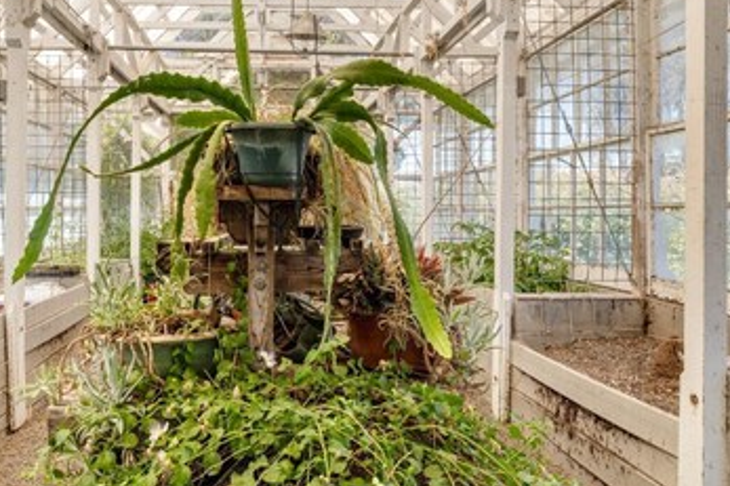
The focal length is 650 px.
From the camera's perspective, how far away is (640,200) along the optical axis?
14.8 ft

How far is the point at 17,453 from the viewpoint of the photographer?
113 inches

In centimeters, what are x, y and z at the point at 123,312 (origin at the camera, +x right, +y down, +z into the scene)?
(-60, 17, 156)

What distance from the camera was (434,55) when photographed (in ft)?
13.8

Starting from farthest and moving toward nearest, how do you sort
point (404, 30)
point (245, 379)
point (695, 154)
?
point (404, 30) → point (695, 154) → point (245, 379)

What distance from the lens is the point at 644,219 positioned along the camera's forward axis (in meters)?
4.52

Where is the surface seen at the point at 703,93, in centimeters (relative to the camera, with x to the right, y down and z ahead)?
(93, -42, 189)

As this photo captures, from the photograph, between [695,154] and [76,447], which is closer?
[76,447]

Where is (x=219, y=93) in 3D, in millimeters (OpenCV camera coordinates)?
(-324, -332, 1400)

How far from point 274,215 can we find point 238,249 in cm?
26

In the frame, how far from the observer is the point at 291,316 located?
1751 millimetres

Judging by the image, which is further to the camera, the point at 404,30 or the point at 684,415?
the point at 404,30

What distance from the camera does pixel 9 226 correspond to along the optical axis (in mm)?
2979

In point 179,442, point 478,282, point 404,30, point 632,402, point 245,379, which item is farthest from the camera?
point 404,30

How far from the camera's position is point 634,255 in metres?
4.56

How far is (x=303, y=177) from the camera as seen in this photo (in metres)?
1.51

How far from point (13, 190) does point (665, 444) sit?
2.90 metres

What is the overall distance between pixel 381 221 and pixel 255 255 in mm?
314

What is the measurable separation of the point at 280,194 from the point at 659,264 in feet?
12.1

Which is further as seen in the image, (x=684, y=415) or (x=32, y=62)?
(x=32, y=62)

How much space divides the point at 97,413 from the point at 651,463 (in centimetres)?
180

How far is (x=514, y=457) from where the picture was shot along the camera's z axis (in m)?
1.33

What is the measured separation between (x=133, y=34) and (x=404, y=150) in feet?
14.5
